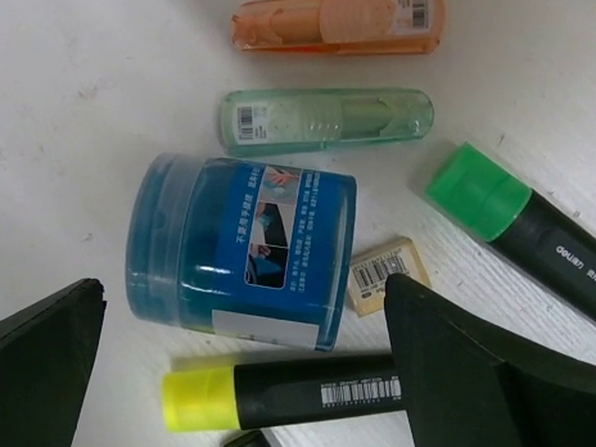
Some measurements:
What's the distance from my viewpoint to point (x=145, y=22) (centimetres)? 21.4 centimetres.
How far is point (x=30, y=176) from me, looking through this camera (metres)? 0.220 metres.
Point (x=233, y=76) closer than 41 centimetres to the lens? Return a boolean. True
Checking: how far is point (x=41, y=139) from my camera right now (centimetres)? 21.9 centimetres.
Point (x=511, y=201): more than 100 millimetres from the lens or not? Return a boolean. True
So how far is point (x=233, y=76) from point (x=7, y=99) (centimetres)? 10.3 centimetres.
